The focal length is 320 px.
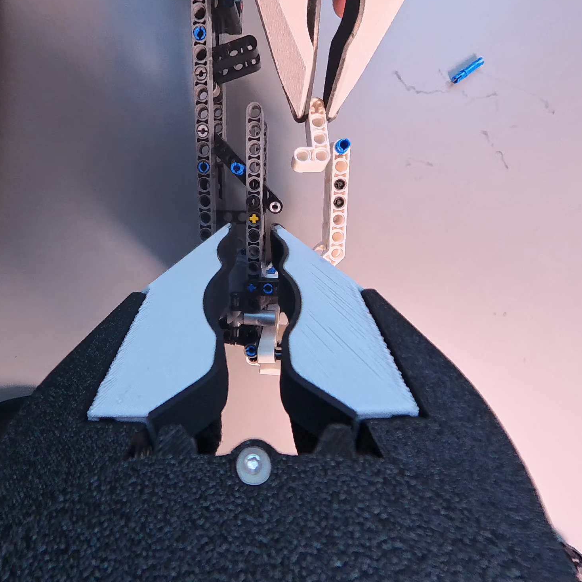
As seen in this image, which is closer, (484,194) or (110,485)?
(110,485)

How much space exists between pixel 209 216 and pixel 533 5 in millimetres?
271

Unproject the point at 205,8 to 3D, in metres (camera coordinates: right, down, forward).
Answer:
(-0.035, -0.114, 0.114)

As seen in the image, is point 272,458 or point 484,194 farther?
point 484,194

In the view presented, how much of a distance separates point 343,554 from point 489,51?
293 millimetres

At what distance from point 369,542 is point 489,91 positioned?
10.91 inches

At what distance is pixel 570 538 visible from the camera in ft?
1.012

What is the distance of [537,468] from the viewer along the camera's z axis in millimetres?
289

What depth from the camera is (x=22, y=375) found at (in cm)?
19.3

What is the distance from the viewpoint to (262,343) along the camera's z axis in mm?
152

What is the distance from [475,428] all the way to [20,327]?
0.239 meters

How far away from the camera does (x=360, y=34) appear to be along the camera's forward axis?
108 mm

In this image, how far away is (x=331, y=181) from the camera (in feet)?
0.473

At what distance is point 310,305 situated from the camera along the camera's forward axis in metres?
0.092

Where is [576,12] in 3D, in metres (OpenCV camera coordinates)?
(0.196, -0.196, 0.228)

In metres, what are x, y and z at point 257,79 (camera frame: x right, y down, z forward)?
(-0.023, -0.137, 0.190)

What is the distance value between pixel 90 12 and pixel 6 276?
6.65 inches

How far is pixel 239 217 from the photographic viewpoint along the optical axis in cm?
15.3

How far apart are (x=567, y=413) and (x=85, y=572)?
345 mm

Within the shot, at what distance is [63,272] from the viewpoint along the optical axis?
0.613ft
